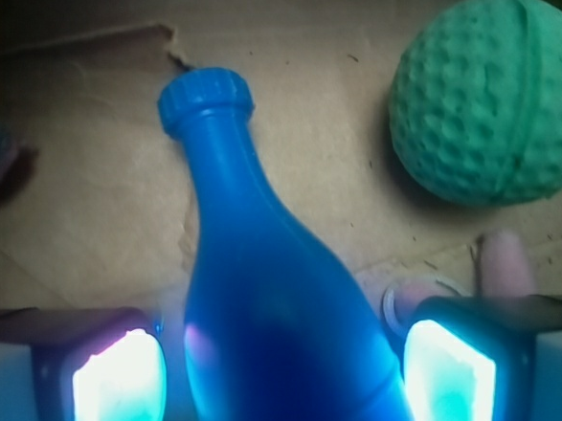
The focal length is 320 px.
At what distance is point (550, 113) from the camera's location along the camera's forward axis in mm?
62

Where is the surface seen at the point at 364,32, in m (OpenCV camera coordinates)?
(0.029, -0.062, 0.108)

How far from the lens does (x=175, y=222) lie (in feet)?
0.307

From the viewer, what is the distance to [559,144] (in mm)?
65

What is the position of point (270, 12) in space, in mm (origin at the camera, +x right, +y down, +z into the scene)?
(-3, -66, 104)

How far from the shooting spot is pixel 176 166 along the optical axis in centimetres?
9.7

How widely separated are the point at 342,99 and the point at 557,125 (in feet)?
0.194

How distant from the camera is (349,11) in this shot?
107 mm

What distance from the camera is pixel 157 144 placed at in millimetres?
97

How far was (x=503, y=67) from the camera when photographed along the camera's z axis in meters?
0.065

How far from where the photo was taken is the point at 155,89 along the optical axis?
99mm

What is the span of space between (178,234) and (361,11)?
0.320 feet

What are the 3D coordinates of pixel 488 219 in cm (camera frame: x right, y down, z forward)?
(6.9, 0.3, 10.4)

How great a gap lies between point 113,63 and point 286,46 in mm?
57

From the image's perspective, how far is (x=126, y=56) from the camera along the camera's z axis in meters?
0.098
